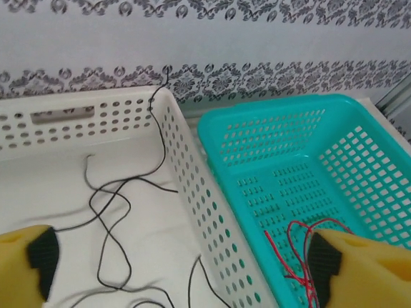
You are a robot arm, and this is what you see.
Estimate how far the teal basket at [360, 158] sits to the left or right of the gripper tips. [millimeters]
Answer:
right: 246 mm
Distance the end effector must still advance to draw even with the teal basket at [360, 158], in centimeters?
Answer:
26.6 cm
